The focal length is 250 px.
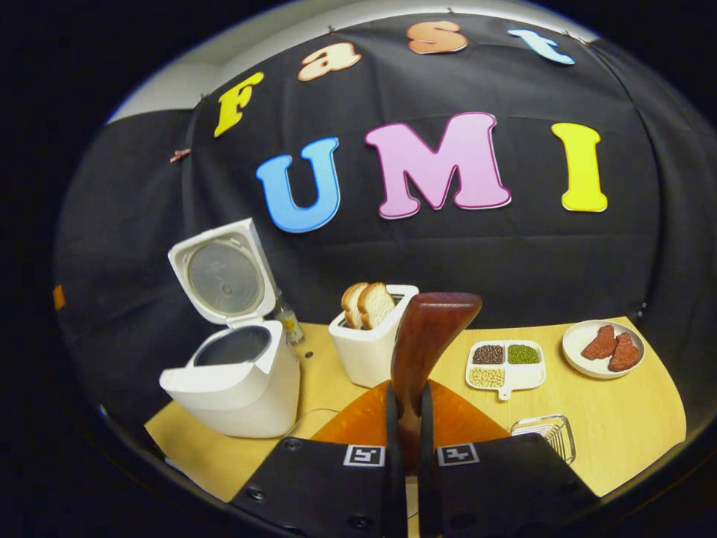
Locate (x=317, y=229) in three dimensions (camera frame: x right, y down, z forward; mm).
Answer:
(-133, -139, 739)

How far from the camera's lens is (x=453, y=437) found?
0.220 ft

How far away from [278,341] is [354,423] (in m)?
0.384

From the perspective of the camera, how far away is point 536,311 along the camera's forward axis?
1.740 ft

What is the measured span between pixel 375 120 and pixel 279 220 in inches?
18.10

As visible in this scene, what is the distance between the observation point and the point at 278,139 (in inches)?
25.87

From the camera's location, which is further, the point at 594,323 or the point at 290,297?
the point at 290,297

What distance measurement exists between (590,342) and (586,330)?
3.8 centimetres

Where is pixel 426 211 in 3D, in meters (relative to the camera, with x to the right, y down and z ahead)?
(0.176, -0.175, 0.596)

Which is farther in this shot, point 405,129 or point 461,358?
point 405,129

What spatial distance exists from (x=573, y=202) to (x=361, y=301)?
1.963 ft

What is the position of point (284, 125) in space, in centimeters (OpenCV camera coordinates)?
(-27.5, -53.2, 63.8)

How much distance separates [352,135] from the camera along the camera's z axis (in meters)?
0.603

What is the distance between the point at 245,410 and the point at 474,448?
357 mm

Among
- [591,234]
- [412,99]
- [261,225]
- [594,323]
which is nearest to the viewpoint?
[594,323]

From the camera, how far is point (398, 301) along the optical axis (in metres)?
0.484

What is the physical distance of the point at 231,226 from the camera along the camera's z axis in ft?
1.424

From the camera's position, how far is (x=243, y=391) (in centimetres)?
28.0

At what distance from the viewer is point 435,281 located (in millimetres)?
645

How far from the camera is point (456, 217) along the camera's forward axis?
567 millimetres

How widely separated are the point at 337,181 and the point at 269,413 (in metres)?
0.664

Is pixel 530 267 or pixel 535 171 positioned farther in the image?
pixel 530 267

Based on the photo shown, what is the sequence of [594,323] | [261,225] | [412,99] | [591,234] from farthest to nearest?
[261,225] → [412,99] → [591,234] → [594,323]
